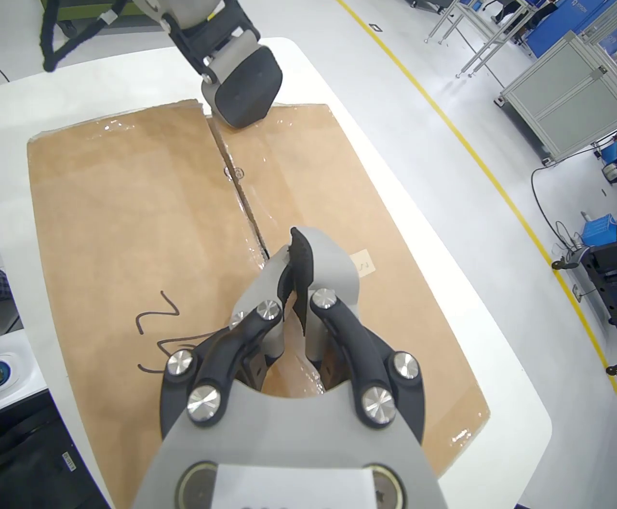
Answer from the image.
Depth reading at the spot at pixel x=529, y=155 (feet)?
around 7.3 ft
What's the distance to the spot at pixel x=115, y=246 from the camera position (feet)?
around 0.4 ft
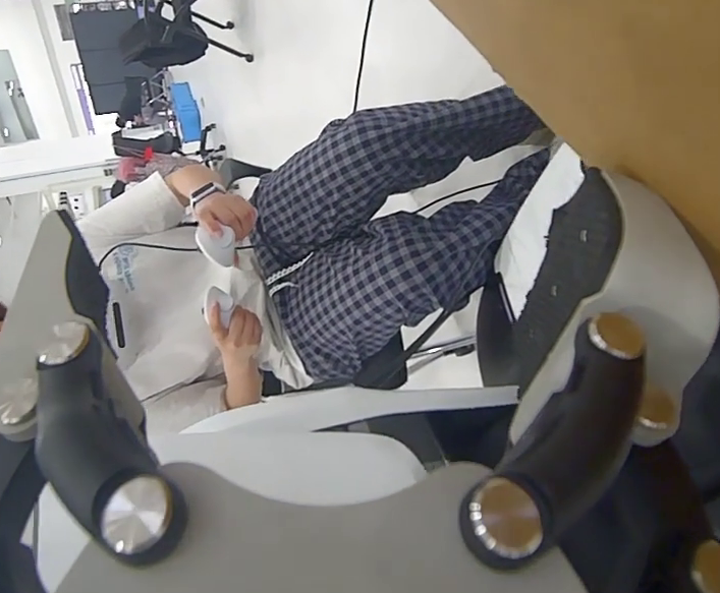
Depth reading at the spot at pixel x=675, y=250 (feet)?
around 0.3 ft
What's the distance to the spot at pixel x=206, y=278 from the camera position (feet)?
around 2.8 ft
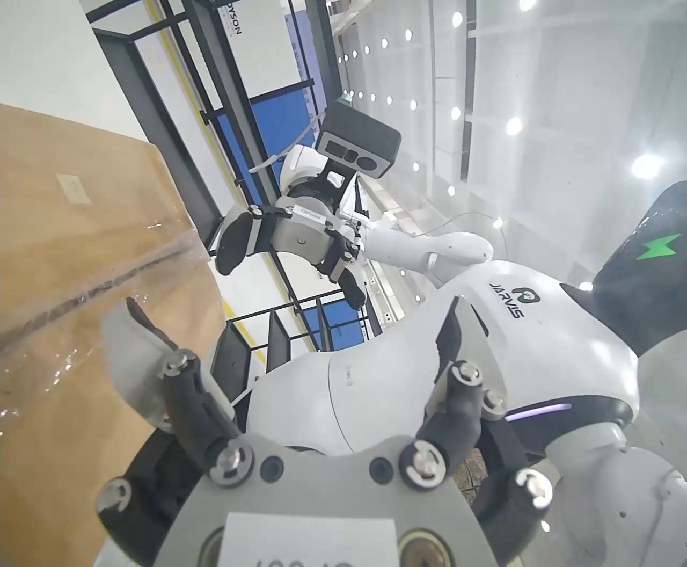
Depth reading at the spot at pixel x=579, y=379 (feet)?
around 0.9 ft
What's the distance to the spot at pixel x=463, y=186 from the camera position (feet)?
around 15.5 ft
